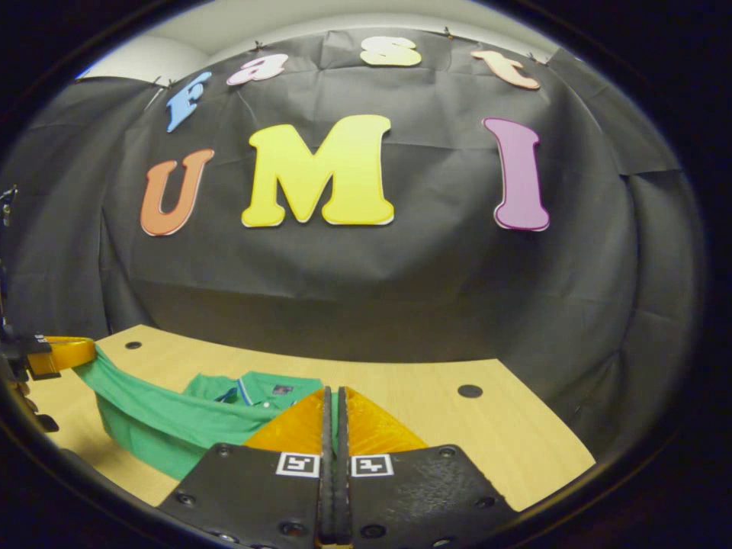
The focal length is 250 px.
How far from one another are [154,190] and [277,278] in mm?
555

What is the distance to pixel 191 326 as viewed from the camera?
1.894 feet

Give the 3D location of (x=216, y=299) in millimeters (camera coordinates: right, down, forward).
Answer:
(-396, 74, 559)

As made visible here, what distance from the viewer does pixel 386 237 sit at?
1.729 ft

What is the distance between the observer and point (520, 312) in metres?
0.546

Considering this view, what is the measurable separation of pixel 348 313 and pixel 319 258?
0.521ft

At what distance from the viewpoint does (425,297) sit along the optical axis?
0.552 m

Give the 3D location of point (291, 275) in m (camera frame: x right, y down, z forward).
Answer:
(-0.172, 0.003, 0.547)

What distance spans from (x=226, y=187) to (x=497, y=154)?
72.1 cm

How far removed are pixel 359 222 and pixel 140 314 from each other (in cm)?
83.0

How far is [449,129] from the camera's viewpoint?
19.29 inches

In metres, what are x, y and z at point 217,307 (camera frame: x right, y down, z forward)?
(-0.395, 0.100, 0.562)

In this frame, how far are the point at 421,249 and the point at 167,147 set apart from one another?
0.833 m

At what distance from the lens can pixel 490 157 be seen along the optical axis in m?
0.497

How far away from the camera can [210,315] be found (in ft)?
1.858

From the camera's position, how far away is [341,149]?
0.500 m

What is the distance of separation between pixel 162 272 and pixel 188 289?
141 millimetres

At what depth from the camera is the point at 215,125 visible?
19.71 inches
